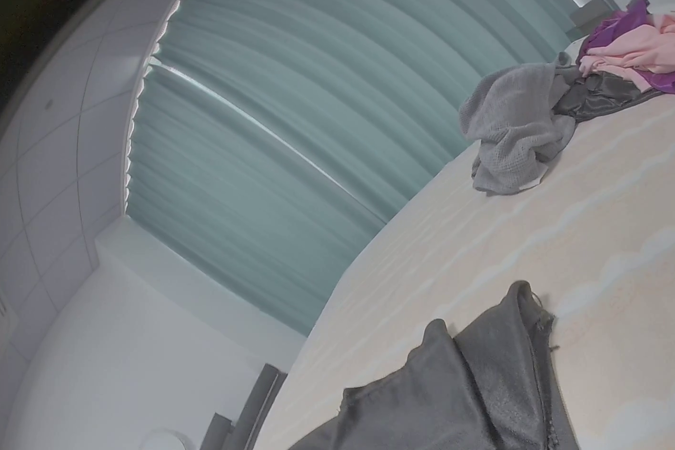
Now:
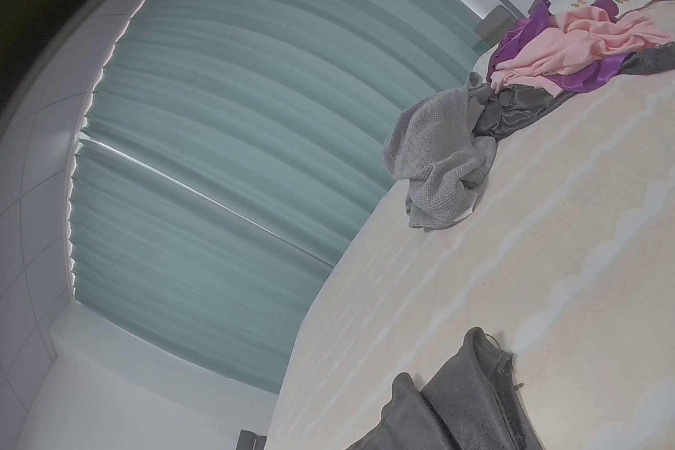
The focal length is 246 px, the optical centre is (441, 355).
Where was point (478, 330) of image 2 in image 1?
[525, 284]
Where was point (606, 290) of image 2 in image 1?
[663, 271]
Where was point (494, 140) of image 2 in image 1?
[574, 121]
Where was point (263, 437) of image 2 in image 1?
[284, 374]
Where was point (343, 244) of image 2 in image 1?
[401, 202]
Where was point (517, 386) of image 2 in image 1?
[552, 348]
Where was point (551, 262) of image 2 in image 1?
[611, 237]
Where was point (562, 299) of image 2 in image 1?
[616, 272]
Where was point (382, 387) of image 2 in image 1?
[414, 333]
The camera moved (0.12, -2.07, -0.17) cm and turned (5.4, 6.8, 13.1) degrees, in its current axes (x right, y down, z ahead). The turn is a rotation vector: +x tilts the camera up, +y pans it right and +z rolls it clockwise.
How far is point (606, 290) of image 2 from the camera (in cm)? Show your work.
In image 1: (663, 271)
Lens distortion: too large to triangulate
Depth by eye ≈ 11.0 cm
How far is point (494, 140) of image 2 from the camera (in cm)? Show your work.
In image 1: (574, 121)
Lens distortion: too large to triangulate
Depth by eye ≈ 28.2 cm
